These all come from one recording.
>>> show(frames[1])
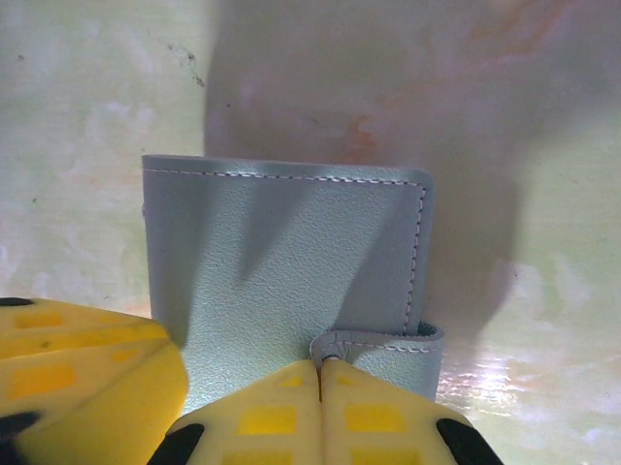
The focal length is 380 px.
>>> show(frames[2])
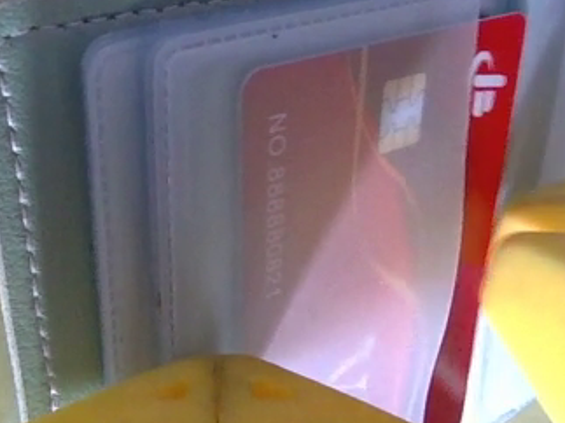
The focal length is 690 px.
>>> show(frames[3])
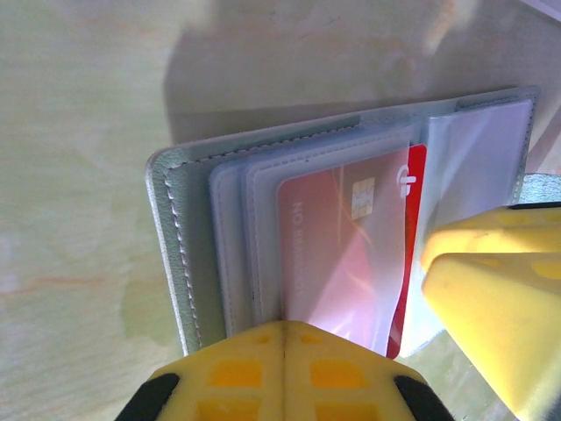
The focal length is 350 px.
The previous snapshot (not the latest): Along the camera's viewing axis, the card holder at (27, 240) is 0.081 m out.
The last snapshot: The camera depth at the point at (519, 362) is 0.079 m.
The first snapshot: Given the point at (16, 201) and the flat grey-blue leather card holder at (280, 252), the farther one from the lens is the point at (16, 201).
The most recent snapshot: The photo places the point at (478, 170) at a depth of 0.129 m.
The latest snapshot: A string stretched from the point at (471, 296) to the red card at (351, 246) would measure 0.033 m.
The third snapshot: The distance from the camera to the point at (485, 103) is 0.124 m.
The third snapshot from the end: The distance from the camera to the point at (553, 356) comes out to 0.101 m.
